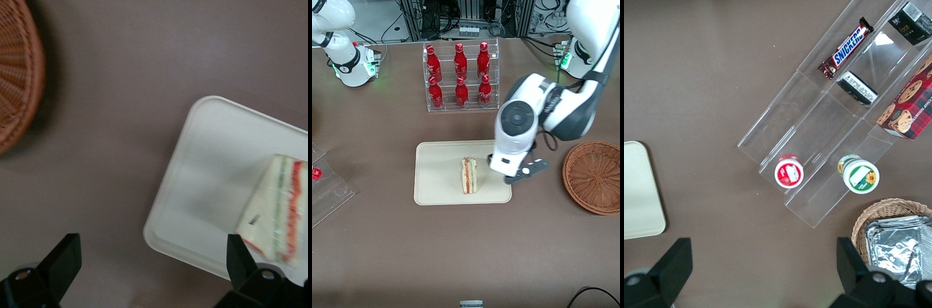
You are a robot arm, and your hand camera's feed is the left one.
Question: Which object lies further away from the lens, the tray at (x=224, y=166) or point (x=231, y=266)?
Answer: The tray at (x=224, y=166) sits farther back.

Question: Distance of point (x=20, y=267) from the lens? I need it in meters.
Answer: Depth: 0.492 m.

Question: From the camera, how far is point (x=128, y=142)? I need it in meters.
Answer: 0.386 m or so.

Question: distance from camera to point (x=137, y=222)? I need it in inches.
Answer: About 16.4 in from the camera.

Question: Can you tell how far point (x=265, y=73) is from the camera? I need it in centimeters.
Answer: About 32.2 cm from the camera.

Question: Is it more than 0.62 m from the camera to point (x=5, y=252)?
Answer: No.

